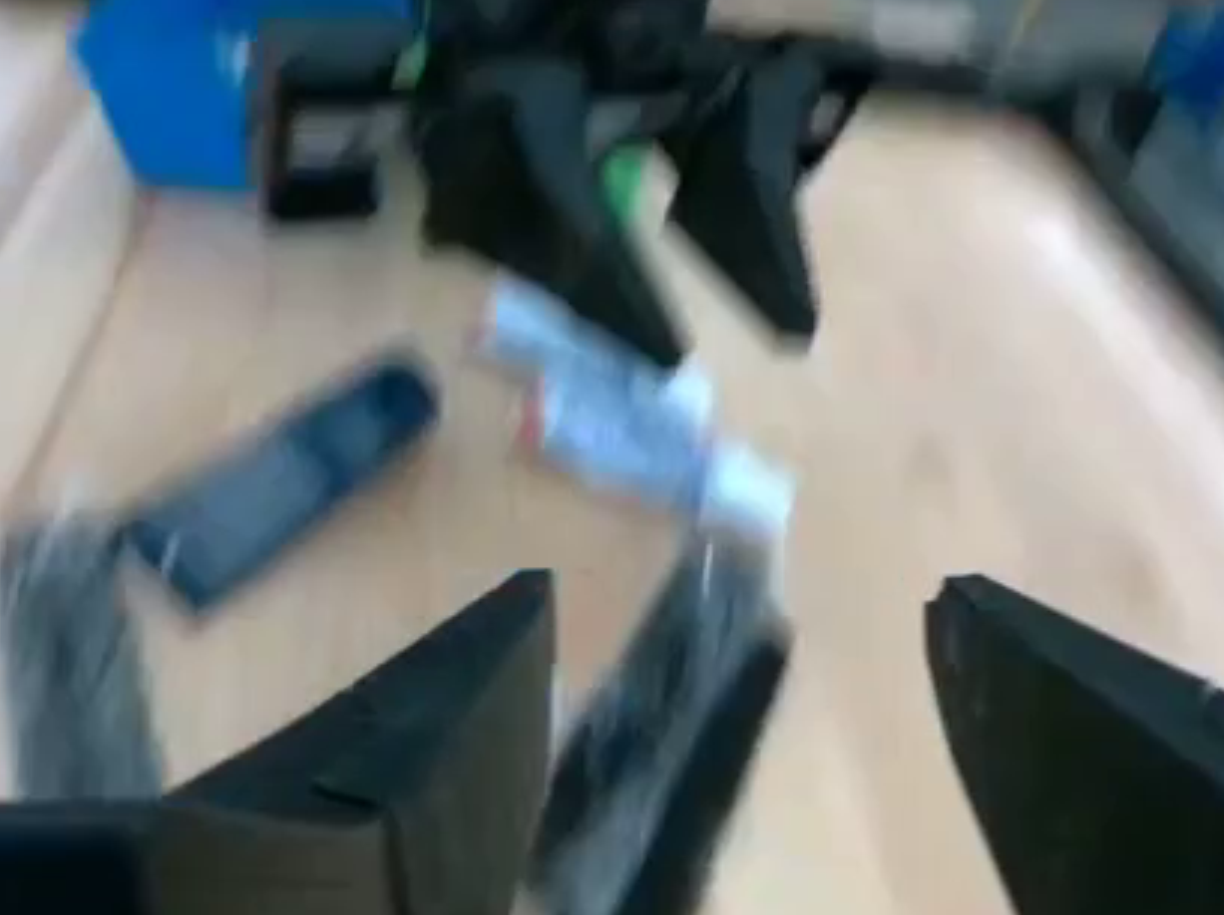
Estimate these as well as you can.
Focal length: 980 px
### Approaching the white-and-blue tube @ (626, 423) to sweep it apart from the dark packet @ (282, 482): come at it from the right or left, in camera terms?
Left.

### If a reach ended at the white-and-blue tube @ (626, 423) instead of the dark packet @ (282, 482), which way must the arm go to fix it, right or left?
Left.

